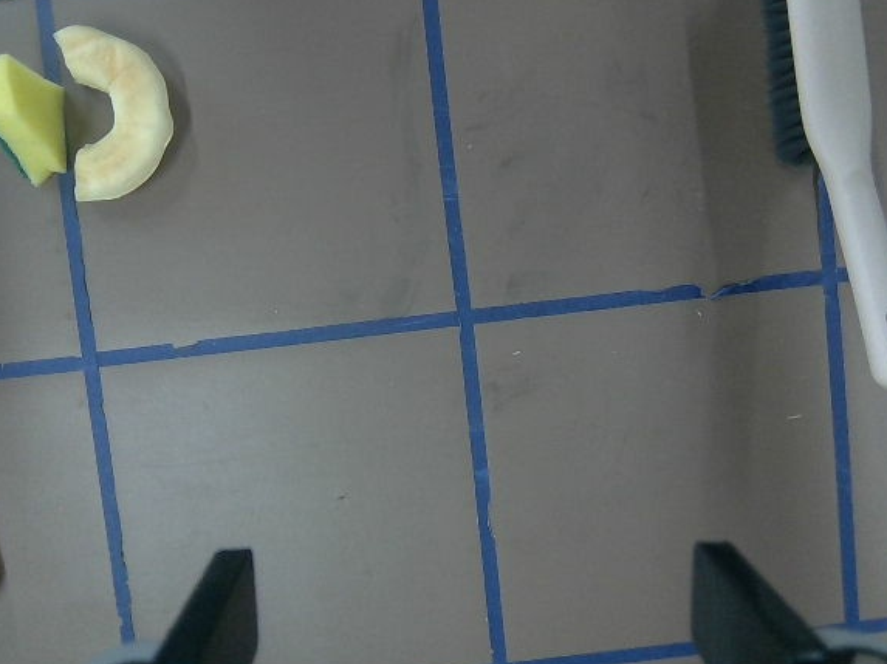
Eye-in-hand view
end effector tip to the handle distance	0.339m
